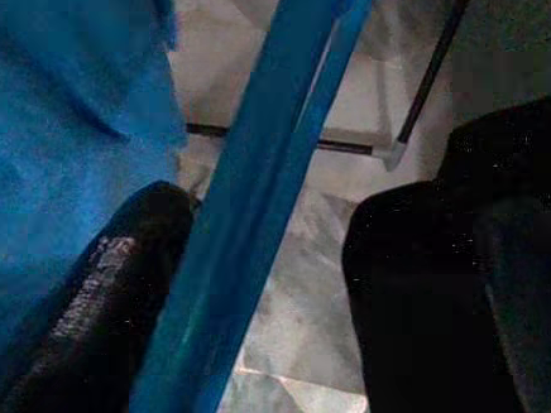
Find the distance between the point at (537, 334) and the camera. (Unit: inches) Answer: roughly 3.0 in
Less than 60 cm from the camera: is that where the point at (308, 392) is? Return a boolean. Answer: false
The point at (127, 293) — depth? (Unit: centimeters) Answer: roughly 6.9 cm
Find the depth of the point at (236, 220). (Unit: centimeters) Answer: roughly 7.3 cm
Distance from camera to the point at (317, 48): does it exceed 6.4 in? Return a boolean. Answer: false
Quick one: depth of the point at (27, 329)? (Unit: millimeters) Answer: roughly 63 mm
